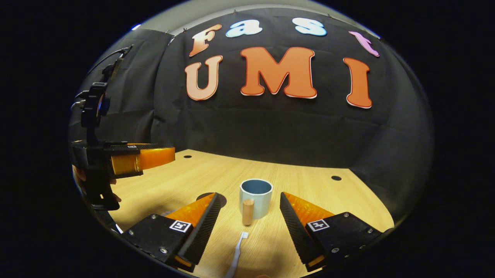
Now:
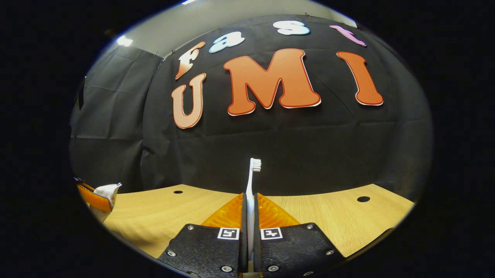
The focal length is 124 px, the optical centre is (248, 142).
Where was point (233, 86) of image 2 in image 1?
[248, 72]
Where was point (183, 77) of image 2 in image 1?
[198, 55]
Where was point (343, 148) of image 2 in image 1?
[327, 134]
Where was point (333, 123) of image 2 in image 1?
[322, 113]
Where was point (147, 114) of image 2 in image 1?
[158, 87]
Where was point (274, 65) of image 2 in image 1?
[286, 60]
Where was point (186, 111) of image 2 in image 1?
[200, 86]
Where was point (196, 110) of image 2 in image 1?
[211, 86]
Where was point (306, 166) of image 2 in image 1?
[296, 142]
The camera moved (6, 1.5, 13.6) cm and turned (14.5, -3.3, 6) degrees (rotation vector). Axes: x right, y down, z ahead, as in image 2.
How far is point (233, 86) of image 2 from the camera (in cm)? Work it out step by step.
Match in image 1: (248, 72)
Lens distortion: too large to triangulate
Depth ≈ 49.1 cm
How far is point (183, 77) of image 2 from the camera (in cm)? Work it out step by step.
Match in image 1: (198, 55)
Lens distortion: too large to triangulate
Depth ≈ 60.5 cm
